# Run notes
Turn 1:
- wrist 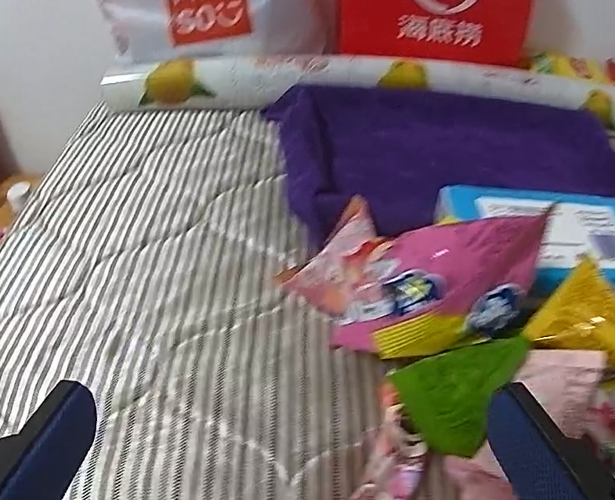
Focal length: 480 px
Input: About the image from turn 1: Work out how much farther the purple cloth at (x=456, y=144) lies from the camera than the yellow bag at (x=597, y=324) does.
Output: 0.249 m
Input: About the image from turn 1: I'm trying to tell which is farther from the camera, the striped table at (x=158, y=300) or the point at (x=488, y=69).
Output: the point at (x=488, y=69)
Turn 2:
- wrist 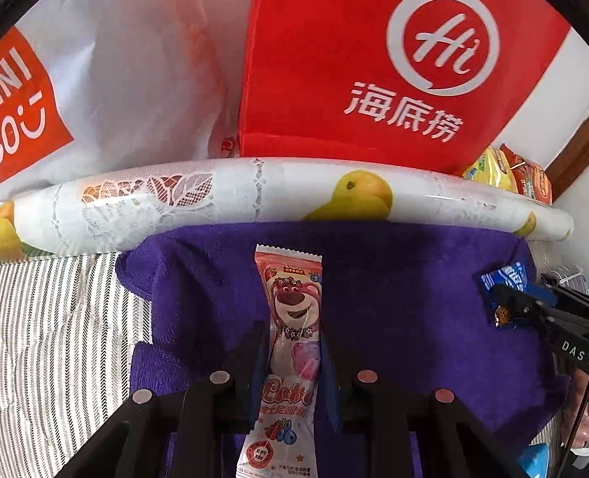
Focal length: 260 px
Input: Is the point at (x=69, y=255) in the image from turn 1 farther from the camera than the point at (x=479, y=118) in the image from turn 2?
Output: yes
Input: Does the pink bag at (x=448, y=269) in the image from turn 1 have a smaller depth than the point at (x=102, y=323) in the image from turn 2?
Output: no
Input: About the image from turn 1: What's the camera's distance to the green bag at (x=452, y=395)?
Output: 0.213 m
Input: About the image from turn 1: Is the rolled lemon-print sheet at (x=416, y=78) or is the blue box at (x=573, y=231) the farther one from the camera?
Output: the rolled lemon-print sheet
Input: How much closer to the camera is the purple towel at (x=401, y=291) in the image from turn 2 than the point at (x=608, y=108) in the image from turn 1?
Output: 0.312 m
